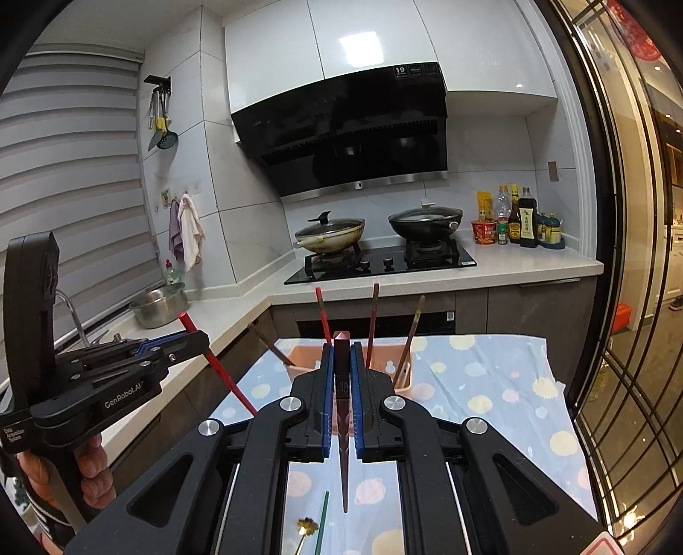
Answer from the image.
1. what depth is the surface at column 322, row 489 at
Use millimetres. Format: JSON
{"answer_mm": 296}
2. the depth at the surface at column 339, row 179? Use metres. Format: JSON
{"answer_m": 1.257}
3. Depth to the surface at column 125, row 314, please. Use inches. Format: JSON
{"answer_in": 34.1}
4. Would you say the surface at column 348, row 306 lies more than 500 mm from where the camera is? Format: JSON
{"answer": true}
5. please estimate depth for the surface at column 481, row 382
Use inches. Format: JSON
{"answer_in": 17.2}
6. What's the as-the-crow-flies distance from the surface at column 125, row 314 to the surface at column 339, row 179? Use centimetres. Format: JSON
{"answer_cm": 120.9}
